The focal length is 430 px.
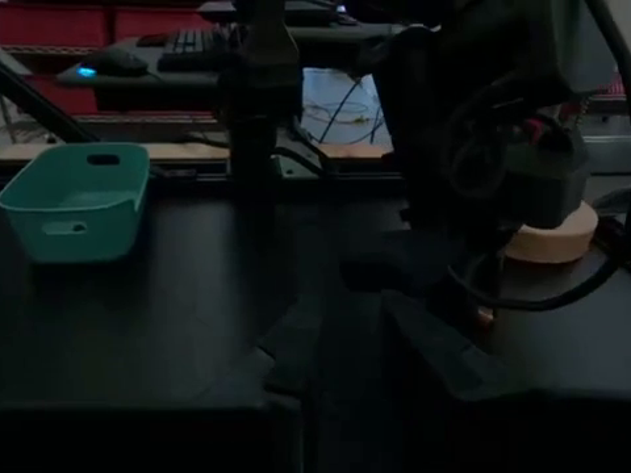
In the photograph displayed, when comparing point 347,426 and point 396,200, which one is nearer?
point 347,426

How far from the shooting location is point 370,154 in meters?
0.630

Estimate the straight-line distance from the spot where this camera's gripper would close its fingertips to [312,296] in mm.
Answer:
240

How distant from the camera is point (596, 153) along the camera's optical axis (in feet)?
9.801

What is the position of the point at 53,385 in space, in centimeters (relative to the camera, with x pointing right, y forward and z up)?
(-16.2, 25.4, -9.2)

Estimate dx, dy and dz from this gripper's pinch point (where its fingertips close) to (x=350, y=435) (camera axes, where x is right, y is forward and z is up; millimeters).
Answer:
(13, 132, -94)

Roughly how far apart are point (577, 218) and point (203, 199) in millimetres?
393

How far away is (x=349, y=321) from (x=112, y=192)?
1.003 feet

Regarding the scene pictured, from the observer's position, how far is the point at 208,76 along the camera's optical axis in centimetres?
76.6

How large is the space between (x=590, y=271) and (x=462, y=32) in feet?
0.967

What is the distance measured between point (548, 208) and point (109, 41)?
7.748 feet

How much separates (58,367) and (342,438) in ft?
0.607

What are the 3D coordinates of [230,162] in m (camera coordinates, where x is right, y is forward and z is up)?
(-0.101, 0.501, 0.088)

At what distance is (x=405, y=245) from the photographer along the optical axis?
0.253m

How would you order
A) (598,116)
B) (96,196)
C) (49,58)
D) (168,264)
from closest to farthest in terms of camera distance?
(168,264) → (96,196) → (49,58) → (598,116)

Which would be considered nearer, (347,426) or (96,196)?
(347,426)

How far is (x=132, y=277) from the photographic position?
35.2cm

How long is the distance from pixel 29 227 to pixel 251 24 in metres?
0.271

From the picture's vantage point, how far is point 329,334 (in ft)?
1.022

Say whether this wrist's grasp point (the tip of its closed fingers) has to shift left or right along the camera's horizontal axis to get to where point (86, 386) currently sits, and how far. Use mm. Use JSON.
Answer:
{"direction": "left", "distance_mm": 148}

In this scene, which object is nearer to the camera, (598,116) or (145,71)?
(145,71)

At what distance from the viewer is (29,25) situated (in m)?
1.922

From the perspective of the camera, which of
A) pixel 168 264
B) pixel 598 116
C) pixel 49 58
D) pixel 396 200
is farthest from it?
pixel 598 116

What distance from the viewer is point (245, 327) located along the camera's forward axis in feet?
1.019

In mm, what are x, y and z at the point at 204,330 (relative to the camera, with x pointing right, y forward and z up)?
(-81, 305, -68)

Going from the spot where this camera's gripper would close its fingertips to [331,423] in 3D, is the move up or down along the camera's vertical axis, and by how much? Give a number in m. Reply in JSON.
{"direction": "down", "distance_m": 0.090}

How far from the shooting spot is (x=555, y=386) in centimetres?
28.3
